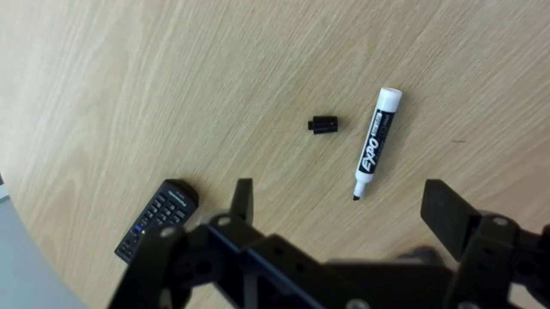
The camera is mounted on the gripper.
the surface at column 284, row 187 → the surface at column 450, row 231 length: 23.4 centimeters.
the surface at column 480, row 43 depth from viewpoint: 25.7 centimeters.
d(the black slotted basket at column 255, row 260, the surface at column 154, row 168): No black slotted basket visible.
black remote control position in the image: column 157, row 215
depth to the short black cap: 30.5 centimeters.
